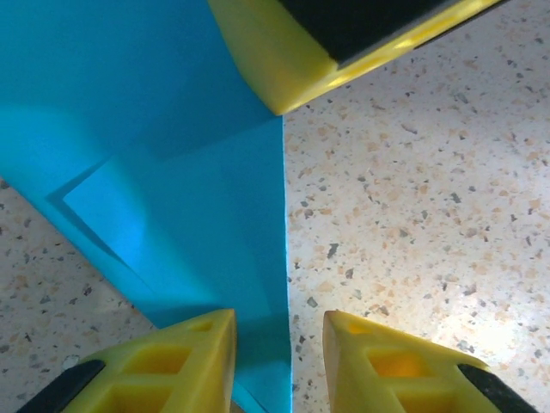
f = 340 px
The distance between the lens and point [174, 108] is 4.5 inches.
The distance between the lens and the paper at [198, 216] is 4.2 inches.
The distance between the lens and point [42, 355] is 3.8 inches.
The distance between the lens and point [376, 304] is 4.2 inches.
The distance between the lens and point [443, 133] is 4.9 inches.
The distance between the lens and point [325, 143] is 4.8 inches.
